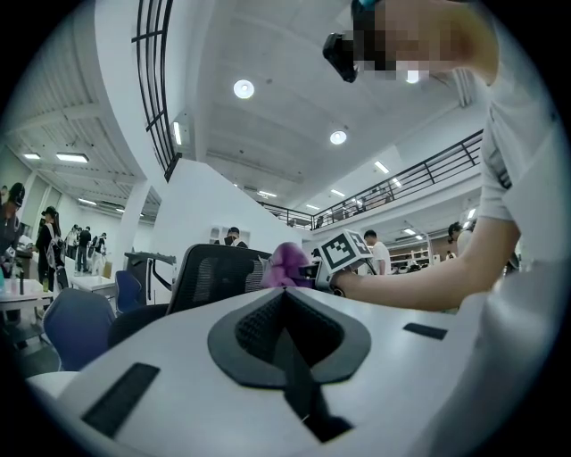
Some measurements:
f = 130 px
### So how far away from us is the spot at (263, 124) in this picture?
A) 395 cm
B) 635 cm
A)

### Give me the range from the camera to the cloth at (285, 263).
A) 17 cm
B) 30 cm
B)

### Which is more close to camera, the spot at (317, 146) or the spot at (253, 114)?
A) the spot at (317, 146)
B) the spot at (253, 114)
B)

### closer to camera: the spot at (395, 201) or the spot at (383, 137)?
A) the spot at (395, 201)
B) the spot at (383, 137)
A)

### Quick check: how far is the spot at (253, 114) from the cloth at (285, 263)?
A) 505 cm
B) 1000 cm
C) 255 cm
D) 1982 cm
A)

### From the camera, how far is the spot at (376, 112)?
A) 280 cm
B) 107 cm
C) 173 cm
A)

